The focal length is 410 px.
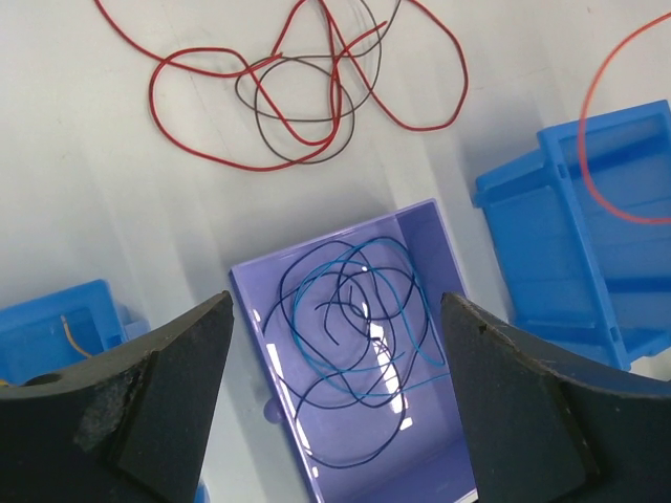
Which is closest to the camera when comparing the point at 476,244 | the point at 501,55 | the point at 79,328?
the point at 79,328

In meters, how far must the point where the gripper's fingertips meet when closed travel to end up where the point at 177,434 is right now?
0.068

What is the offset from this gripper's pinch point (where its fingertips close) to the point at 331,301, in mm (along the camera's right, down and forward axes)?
(-5, 23, 212)

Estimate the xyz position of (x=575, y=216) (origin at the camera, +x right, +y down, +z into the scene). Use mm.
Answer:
(187, -30, 322)

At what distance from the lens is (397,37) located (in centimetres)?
41.8

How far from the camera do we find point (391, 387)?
37.2cm

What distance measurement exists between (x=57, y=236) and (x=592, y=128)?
17.14 inches

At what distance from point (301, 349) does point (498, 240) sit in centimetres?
22.9

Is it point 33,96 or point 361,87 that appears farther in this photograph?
point 361,87

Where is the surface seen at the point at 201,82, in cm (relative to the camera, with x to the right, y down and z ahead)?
(-11.8, -14.9, 35.1)

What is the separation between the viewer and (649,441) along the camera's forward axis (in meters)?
0.052

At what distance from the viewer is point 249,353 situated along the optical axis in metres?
0.339

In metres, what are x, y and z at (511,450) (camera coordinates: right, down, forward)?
(0.038, 0.043, 0.089)

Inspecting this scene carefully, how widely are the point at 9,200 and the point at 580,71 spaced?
1.970 feet

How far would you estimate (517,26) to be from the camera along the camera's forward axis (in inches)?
18.54

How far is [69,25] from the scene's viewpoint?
323 mm

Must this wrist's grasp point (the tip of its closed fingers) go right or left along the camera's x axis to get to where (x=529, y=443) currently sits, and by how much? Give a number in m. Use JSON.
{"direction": "right", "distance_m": 0.040}

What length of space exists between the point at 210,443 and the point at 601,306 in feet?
1.077

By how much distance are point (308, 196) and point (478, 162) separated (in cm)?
19.2

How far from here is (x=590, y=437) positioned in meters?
0.061

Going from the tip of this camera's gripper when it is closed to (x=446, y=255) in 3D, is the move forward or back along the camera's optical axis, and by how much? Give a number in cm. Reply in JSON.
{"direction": "forward", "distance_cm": 18.5}

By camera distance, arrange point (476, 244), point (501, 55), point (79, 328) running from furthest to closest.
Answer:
point (501, 55) > point (476, 244) > point (79, 328)

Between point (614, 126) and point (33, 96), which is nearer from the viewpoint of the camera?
point (33, 96)

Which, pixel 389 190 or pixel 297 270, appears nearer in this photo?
pixel 297 270

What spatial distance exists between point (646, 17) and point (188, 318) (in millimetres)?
709

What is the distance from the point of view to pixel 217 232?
342 millimetres

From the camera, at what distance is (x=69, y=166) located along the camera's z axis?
0.312 meters
